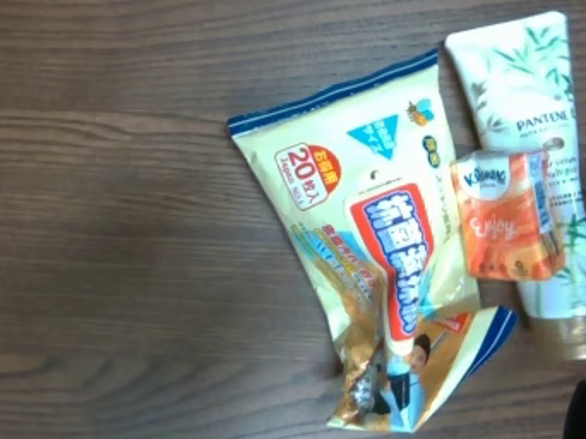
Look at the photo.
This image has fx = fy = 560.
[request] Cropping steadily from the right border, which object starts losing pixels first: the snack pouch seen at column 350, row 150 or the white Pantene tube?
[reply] the white Pantene tube
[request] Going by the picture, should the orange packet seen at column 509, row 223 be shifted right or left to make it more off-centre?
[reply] right
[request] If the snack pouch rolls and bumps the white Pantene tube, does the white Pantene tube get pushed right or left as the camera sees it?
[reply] right
